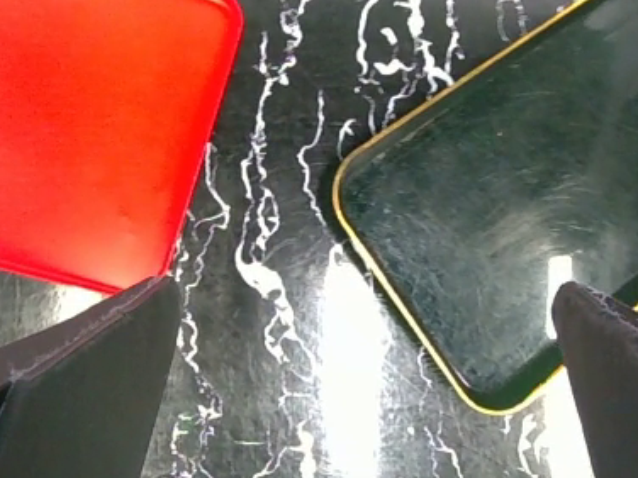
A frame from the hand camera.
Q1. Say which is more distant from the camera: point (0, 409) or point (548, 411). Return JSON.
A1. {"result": "point (548, 411)"}

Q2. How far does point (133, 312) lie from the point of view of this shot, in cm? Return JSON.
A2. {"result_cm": 12.4}

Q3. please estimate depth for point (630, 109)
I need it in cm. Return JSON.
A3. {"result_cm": 42.8}

